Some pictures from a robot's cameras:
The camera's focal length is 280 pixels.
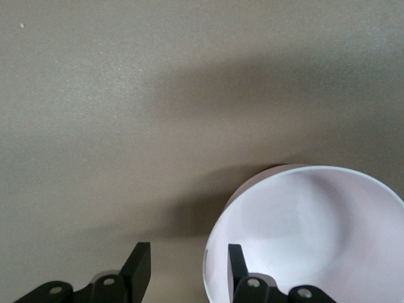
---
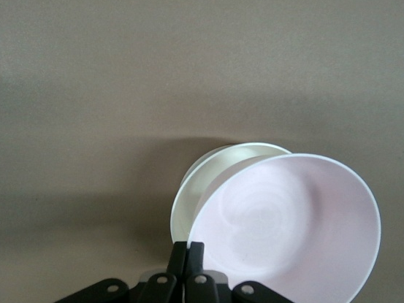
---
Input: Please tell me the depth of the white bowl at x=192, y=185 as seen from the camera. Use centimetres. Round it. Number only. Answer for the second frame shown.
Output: 23
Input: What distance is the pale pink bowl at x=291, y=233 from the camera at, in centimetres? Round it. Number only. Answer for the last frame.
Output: 21
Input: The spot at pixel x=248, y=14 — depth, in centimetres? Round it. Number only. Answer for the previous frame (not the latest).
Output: 17
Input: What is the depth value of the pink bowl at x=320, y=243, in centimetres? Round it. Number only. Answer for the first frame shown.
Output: 19
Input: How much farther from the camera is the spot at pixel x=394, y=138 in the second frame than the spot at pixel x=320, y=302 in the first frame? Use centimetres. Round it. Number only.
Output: 17
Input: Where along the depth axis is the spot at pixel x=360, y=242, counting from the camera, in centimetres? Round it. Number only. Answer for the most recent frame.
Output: 18
